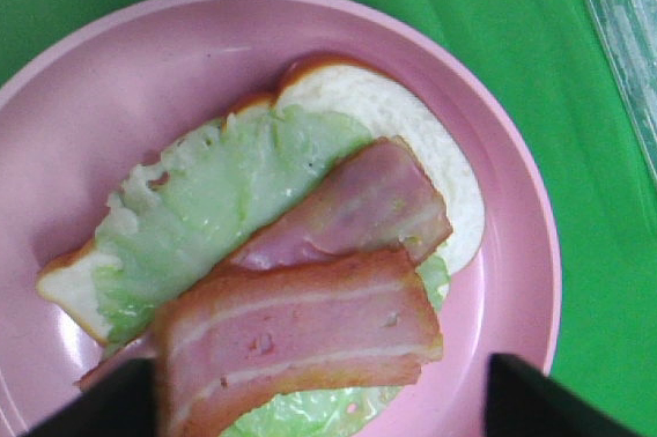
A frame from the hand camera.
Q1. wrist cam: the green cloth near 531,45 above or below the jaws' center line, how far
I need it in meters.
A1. 0.066 meters up

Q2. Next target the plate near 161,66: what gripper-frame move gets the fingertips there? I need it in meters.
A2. 0.048 meters left, 0.061 meters up, 0.088 meters forward

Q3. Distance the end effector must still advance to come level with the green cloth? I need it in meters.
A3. 0.136 meters

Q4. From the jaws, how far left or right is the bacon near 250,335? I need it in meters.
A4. 0.021 meters left

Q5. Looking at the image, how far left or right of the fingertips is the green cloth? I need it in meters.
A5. 0.085 meters right

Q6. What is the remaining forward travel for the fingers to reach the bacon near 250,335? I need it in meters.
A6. 0.058 meters

